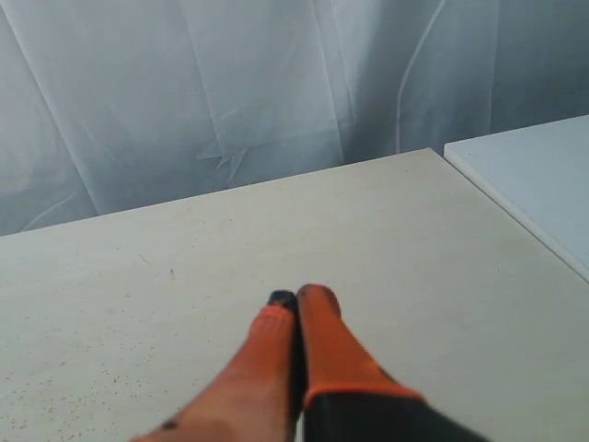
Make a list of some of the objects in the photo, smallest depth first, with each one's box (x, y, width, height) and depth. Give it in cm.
1. white board: [0, 150, 589, 292]; 51.6 cm
2. white board: [445, 116, 144, 166]; 65.2 cm
3. grey plastic sheet: [0, 0, 589, 235]; 76.0 cm

